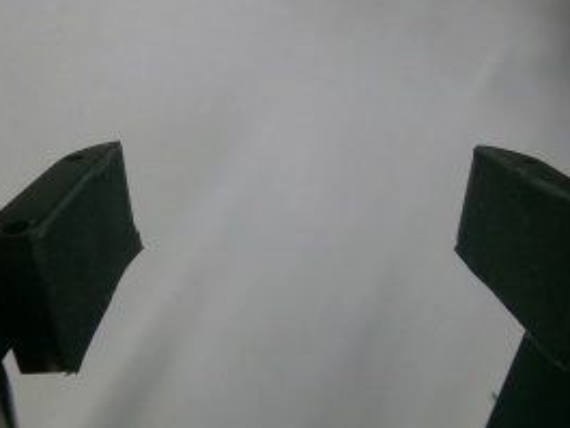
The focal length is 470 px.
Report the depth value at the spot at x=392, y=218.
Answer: about 21.4 cm
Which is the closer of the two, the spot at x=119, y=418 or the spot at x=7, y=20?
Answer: the spot at x=119, y=418
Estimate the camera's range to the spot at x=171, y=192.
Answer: about 18.7 cm
